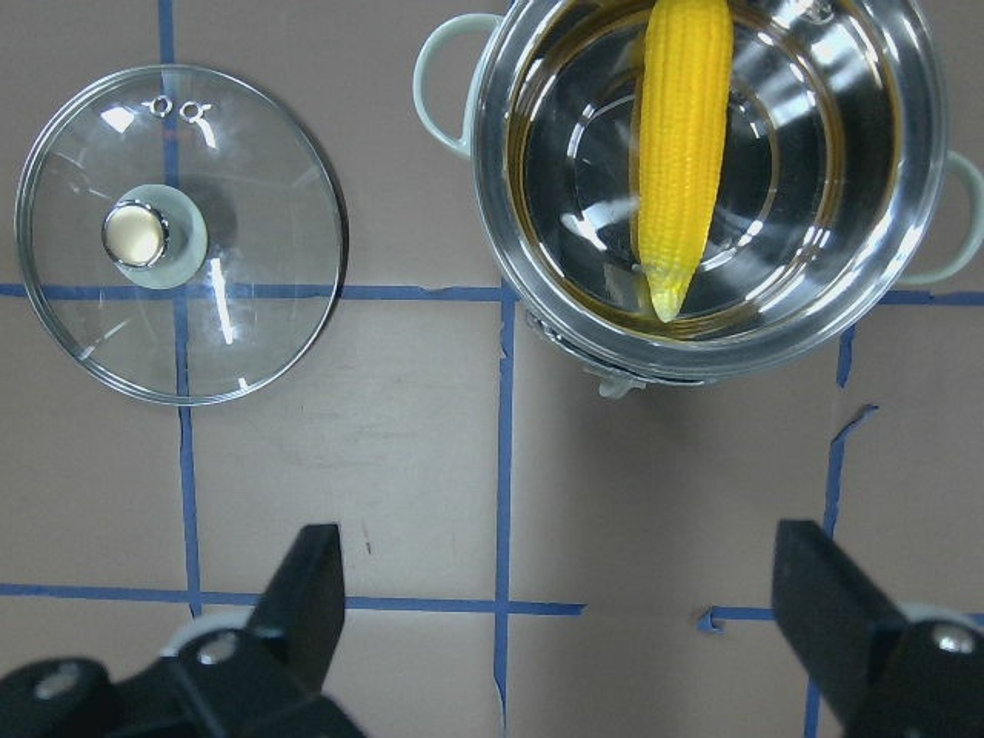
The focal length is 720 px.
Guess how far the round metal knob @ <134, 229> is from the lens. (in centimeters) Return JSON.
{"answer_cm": 44.9}
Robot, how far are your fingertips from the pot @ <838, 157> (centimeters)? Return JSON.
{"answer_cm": 33.7}
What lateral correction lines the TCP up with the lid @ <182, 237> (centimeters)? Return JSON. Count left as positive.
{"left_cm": 23.0}
